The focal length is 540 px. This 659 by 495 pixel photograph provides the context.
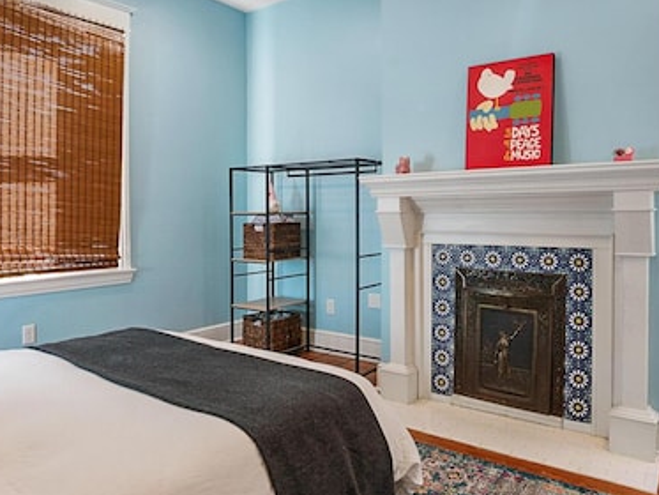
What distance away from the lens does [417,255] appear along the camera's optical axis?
3404 millimetres

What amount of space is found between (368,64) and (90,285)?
2572mm

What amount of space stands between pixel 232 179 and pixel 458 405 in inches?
101

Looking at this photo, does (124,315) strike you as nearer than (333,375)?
No

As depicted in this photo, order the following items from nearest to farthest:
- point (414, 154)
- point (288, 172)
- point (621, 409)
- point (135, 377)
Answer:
point (135, 377) < point (621, 409) < point (414, 154) < point (288, 172)

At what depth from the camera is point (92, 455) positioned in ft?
4.66

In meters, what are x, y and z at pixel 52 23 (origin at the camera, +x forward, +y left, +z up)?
(3.36, 1.75, 1.41)

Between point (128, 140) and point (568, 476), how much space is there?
3383 mm

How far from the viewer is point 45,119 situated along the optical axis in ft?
11.0

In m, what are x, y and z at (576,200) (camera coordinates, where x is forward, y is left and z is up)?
(2.80, -1.26, 0.24)

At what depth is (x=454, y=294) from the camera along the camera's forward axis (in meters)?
3.29

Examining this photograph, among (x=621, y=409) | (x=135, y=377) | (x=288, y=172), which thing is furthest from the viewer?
(x=288, y=172)

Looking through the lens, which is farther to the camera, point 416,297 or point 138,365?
point 416,297

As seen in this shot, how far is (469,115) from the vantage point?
311cm

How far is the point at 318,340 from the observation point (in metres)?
4.52

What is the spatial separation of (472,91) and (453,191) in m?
0.59

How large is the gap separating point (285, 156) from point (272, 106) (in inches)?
18.2

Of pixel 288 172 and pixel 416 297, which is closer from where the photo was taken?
pixel 416 297

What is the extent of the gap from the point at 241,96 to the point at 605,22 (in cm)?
298

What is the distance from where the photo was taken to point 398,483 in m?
2.17

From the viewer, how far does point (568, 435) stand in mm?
2862

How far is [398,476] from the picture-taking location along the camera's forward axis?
6.85 ft

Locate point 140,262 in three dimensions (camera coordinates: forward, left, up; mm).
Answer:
(4032, 1414, -110)
